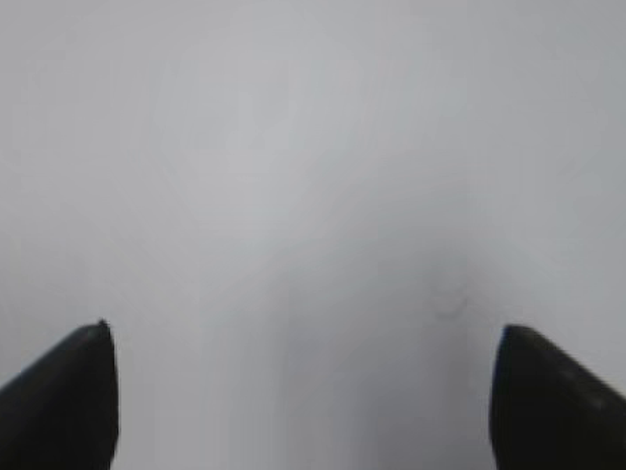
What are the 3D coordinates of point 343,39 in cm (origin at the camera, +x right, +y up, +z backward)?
(1.5, 9.7, -33.5)

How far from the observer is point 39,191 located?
13.42 inches

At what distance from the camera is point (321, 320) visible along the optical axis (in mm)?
326

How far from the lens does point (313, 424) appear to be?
32.3 centimetres

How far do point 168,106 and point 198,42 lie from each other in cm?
3.6

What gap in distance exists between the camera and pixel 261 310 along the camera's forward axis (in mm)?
329

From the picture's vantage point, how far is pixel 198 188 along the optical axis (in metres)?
0.34

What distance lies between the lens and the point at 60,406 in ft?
0.31

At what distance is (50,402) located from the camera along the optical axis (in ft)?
0.30

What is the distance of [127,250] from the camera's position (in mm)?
335

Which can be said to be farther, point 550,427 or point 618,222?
point 618,222

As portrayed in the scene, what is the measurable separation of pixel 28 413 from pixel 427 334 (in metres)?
0.25

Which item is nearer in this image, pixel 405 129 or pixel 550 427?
pixel 550 427

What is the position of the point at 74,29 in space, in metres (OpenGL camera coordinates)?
(-0.123, 0.106, -0.346)

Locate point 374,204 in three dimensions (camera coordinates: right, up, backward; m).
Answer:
(0.029, 0.015, -0.328)

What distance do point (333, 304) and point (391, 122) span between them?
0.09 metres

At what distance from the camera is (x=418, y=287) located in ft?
1.06

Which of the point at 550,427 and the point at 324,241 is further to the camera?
the point at 324,241

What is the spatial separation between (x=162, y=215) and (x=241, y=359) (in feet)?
0.26

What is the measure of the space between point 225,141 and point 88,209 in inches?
3.00

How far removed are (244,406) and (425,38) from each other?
19.7 centimetres
